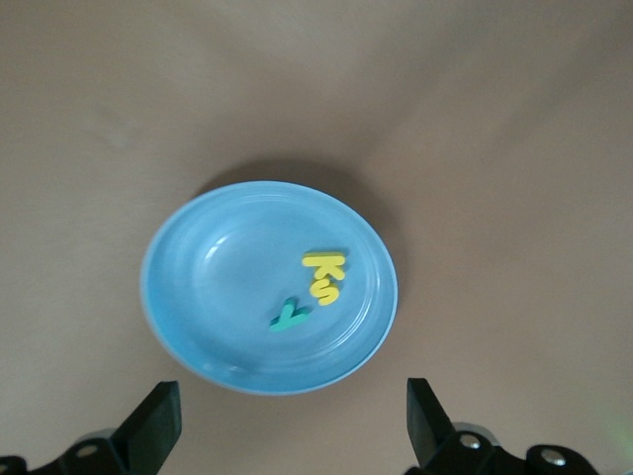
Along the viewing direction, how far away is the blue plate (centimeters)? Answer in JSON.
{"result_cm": 30.8}
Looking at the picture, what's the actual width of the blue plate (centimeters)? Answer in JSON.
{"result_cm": 19.7}
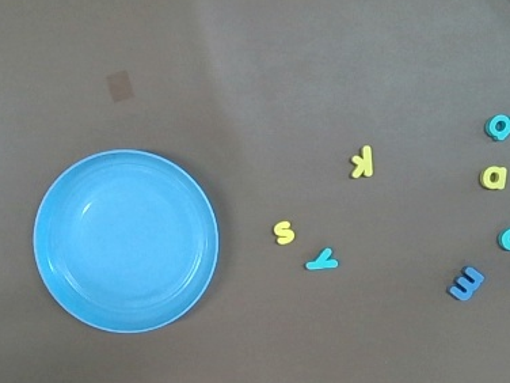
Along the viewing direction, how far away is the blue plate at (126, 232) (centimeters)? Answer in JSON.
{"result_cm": 57.9}
